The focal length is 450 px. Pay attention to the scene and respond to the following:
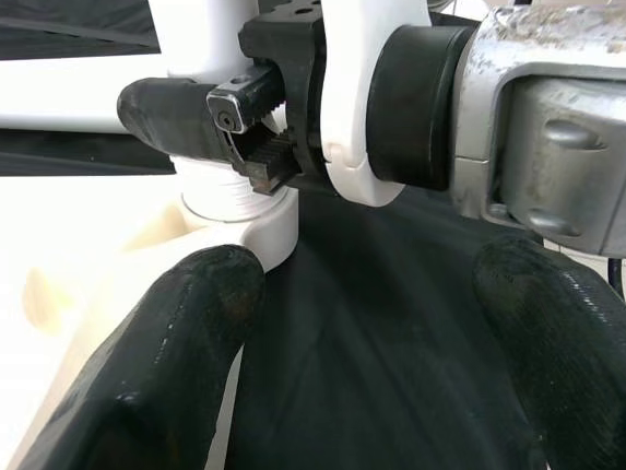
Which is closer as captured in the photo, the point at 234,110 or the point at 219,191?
the point at 234,110

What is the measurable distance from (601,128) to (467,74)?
0.03m

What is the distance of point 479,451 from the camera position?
0.539ft

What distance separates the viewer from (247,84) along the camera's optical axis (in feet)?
0.40

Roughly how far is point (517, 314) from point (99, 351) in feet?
0.23

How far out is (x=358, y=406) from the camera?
0.17 m

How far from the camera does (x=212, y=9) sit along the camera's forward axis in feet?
0.45

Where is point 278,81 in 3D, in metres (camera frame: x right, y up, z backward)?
(-0.010, 0.044, -0.126)

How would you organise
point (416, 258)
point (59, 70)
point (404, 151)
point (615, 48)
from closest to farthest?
point (615, 48), point (404, 151), point (416, 258), point (59, 70)

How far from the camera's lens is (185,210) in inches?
8.24

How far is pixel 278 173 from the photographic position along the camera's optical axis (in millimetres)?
136

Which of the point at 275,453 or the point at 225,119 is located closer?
the point at 225,119

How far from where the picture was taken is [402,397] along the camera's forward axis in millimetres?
178

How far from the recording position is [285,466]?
15.9 cm

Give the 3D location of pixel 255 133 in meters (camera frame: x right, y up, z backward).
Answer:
(-0.018, 0.032, -0.139)

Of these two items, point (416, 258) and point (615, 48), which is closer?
point (615, 48)

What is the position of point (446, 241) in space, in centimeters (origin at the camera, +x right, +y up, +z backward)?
(7.2, -0.3, -23.8)

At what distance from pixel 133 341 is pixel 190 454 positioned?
20 millimetres

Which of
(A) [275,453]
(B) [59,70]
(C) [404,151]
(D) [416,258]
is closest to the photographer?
(C) [404,151]

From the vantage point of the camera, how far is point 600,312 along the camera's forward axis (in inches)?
2.52

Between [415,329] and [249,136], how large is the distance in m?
0.12

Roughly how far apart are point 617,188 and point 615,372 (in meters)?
0.04

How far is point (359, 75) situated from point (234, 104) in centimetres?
3.5
